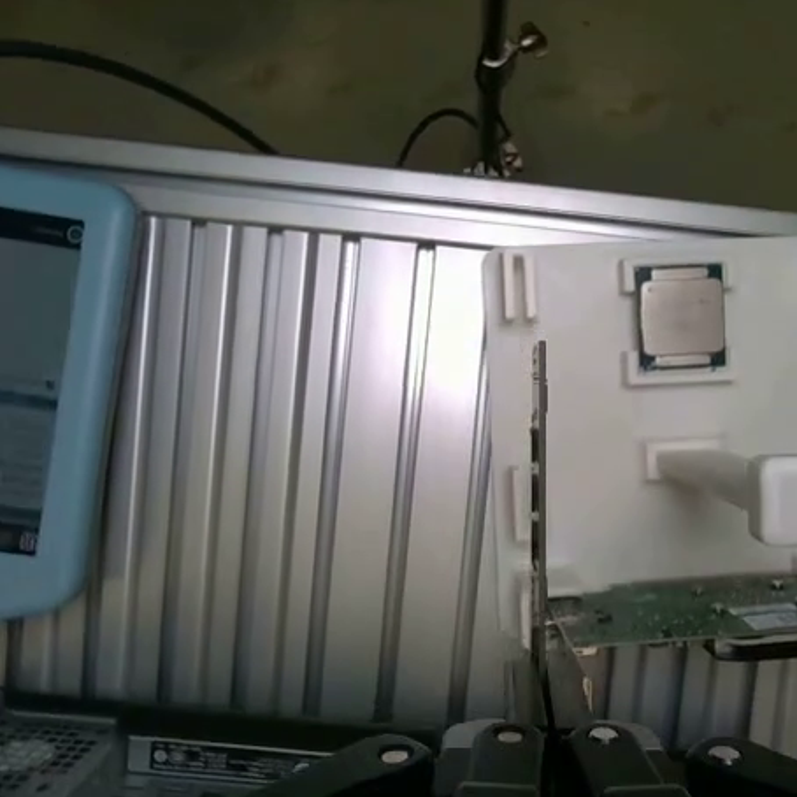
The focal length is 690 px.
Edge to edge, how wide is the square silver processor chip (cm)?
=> 4.2
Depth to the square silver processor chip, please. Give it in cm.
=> 34.9
